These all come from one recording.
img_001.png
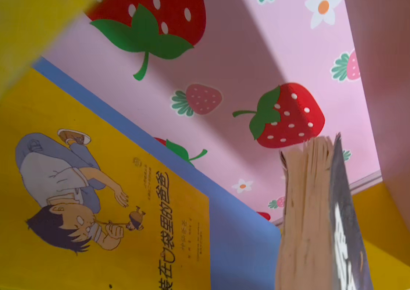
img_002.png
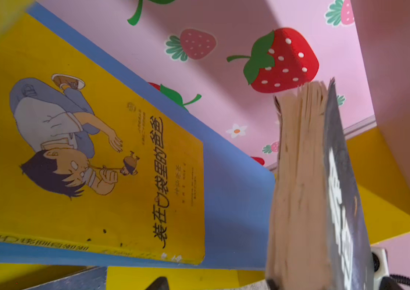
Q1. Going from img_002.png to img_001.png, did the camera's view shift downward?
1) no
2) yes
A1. 1

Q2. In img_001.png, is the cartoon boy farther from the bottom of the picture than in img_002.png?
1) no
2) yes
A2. 1

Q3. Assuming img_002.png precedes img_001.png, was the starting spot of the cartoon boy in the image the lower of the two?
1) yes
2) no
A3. 2

